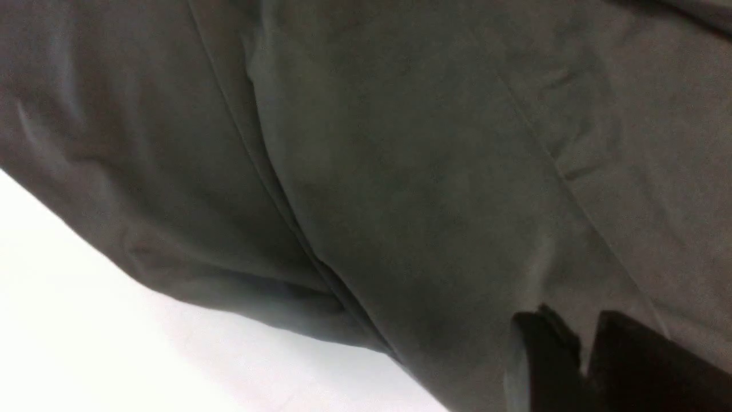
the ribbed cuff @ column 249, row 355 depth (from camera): not in frame
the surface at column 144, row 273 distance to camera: 288mm
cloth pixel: column 429, row 142
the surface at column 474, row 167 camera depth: 264mm
